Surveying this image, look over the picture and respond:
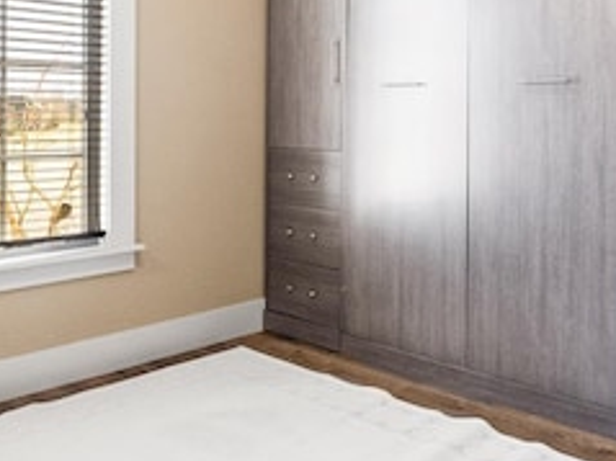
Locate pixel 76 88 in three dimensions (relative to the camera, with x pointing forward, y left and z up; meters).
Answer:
(3.48, 1.02, 0.65)

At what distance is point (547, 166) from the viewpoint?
2836 mm

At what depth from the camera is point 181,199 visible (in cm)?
386

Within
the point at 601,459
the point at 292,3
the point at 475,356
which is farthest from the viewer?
the point at 292,3

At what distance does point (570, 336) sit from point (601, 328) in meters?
0.14

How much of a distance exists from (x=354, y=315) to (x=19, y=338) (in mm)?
1446

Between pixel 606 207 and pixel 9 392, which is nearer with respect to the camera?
pixel 606 207

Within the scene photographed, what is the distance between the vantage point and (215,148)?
395 cm

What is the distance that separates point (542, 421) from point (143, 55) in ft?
7.77

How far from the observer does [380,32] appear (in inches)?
134

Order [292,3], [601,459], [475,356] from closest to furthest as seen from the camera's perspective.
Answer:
[601,459]
[475,356]
[292,3]

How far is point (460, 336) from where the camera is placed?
10.7 feet

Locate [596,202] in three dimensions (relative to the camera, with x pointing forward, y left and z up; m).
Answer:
(2.71, -1.06, 0.10)

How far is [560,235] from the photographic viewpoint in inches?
112

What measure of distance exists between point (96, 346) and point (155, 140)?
0.96 m

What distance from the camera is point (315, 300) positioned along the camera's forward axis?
395 centimetres

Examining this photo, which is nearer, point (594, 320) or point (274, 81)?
point (594, 320)

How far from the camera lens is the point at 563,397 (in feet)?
9.56

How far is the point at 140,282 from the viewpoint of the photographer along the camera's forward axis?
3.77 m

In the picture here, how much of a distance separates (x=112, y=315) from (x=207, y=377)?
55 centimetres

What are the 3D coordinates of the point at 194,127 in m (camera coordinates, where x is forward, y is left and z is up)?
(3.85, 0.55, 0.53)

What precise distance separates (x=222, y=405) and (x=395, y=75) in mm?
1554

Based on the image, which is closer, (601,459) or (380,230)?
(601,459)
